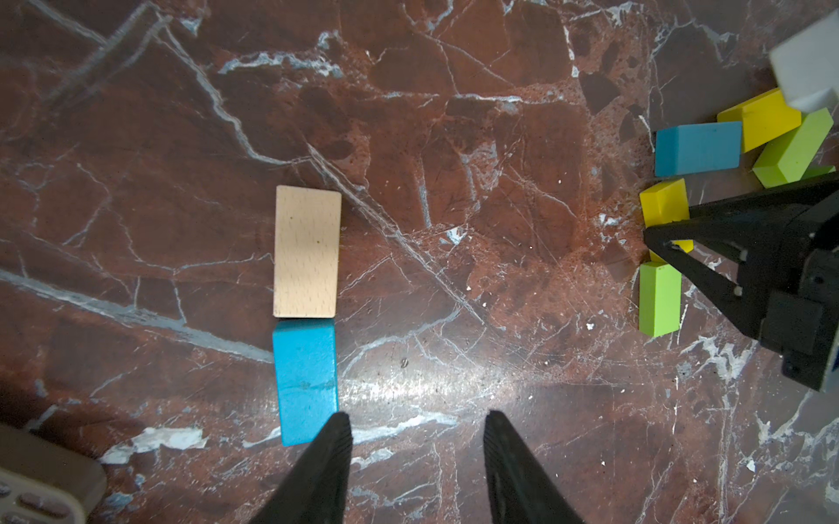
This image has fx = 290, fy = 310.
end-effector offset to the blue block seen at (697,148): right: 18.8cm, then up: 6.2cm, then forward: 14.6cm
the green block seen at (660,304) left-right relation to gripper: right
the bare-wood tan block seen at (307,237) sideways correction: left: 5.3cm
TCP lateral offset to the yellow block seen at (764,113): right: 24.7cm
the bare-wood tan block seen at (307,237) height off gripper centerline, wrist view: up: 3.4cm
fingertip approach offset of the green block seen at (660,304): 11.3cm
camera depth of the yellow block seen at (764,113): 20.9cm
